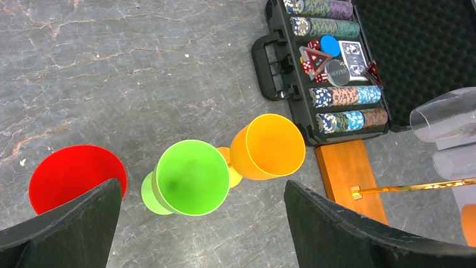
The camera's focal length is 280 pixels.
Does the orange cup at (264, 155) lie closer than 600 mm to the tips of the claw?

yep

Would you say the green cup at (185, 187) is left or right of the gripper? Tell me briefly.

It's left for the green cup at (185, 187).

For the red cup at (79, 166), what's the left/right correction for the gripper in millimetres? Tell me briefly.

129 mm left or so.

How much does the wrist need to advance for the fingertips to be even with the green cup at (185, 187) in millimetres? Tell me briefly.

About 128 mm.

